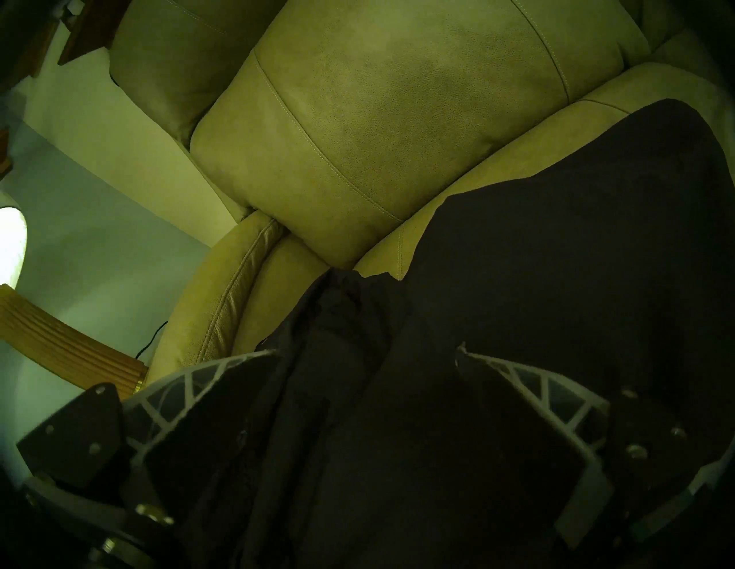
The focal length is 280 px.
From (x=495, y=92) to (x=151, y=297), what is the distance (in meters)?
1.28

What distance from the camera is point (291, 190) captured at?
1.341 feet

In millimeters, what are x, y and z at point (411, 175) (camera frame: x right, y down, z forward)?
(66, -141, 374)

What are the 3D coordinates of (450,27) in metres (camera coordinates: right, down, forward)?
(0.093, -0.271, 0.255)

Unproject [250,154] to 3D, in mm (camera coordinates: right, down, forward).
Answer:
(-172, -189, 406)

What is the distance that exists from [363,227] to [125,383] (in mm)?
637

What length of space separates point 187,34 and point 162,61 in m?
0.07

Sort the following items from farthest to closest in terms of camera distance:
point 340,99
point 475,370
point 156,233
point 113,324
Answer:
point 156,233 → point 113,324 → point 340,99 → point 475,370

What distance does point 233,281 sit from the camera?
0.35 metres

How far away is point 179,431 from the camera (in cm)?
6.2

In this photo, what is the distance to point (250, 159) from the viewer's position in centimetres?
41.0

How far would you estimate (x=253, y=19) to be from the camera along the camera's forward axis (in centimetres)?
34.6

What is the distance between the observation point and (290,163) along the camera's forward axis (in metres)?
0.39

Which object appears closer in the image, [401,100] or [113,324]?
[401,100]

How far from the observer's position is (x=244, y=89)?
382 millimetres

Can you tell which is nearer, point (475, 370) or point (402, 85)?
point (475, 370)

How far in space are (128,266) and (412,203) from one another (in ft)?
3.91

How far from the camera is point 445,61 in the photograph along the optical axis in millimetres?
277

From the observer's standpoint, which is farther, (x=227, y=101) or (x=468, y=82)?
(x=227, y=101)

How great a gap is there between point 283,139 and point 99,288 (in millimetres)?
1048

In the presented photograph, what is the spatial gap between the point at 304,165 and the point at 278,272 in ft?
0.54

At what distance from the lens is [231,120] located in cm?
40.3

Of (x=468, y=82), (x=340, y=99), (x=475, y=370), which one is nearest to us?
(x=475, y=370)
